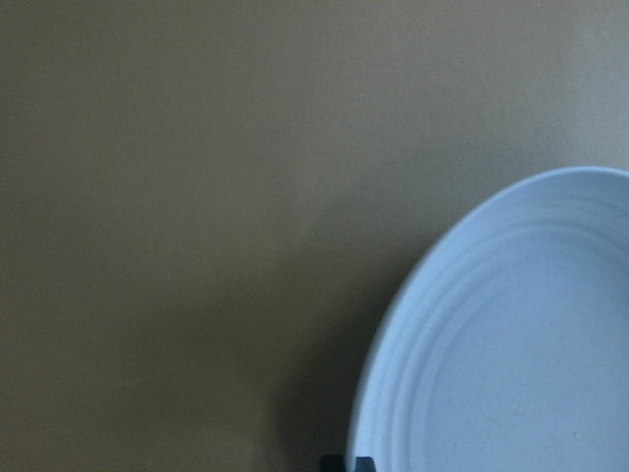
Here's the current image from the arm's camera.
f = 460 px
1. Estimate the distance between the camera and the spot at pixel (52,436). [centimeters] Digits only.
15.9
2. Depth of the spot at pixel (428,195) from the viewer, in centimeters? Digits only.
20.7
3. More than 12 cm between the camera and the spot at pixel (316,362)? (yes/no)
Yes.
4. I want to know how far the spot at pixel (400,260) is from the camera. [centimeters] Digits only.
20.0
